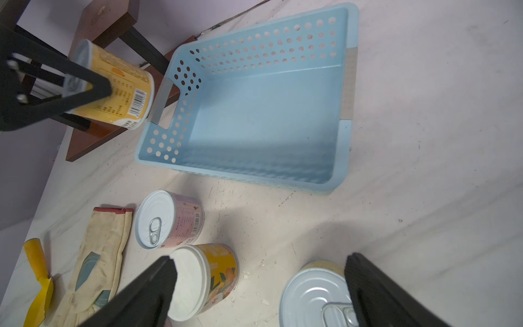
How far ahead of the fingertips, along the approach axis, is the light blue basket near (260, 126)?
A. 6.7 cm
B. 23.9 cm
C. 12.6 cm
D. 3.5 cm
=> B
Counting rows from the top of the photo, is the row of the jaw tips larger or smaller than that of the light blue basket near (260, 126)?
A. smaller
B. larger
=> B
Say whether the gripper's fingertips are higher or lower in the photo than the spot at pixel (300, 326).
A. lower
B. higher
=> B
